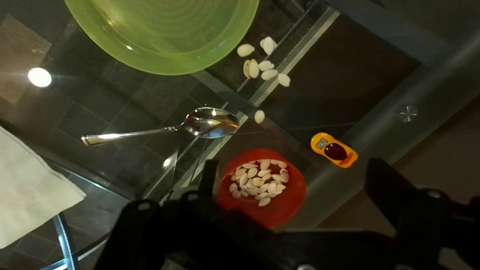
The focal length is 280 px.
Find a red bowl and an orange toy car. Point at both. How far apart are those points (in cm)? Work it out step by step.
Red bowl: pixel (272, 215), depth: about 40.6 cm
Orange toy car: pixel (327, 146), depth: about 37.1 cm
Offset across the image: about 12.4 cm
Depth offset = 40.6 - 37.1 = 3.5 cm
Total distance = sqrt(offset across the image^2 + depth offset^2) = sqrt(12.4^2 + 3.5^2) = 12.9 cm
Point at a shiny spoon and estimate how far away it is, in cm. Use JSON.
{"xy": [210, 123], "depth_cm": 32.9}
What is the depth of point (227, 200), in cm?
40.0
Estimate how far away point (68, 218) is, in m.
0.415
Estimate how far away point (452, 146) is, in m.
0.390
